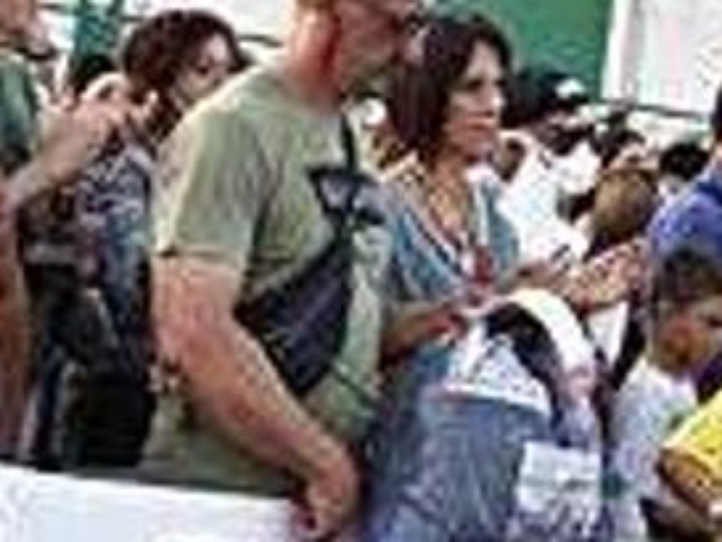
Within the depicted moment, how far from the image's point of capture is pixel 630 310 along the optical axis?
6.08 metres

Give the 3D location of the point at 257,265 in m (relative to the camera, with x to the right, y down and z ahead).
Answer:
(-0.15, -0.01, 4.39)

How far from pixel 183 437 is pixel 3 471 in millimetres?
544

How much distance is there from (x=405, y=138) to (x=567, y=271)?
49 centimetres

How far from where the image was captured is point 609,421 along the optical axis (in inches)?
218

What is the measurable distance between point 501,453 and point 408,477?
138 mm

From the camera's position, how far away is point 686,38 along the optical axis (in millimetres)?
30423

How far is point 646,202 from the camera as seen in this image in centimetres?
725

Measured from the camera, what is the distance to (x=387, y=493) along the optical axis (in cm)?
434

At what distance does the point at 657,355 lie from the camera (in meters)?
5.72

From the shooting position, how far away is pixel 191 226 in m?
4.27

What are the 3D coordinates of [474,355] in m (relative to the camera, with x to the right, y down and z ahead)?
(0.16, 0.12, 4.32)

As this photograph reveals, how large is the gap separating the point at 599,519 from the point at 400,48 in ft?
2.55

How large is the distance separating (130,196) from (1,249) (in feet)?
3.49

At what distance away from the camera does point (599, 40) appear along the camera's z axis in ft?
102

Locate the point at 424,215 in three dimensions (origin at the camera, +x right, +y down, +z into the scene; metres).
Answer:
(0.10, -0.09, 4.86)

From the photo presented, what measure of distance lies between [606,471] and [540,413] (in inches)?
25.3

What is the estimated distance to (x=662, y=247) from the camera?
580cm
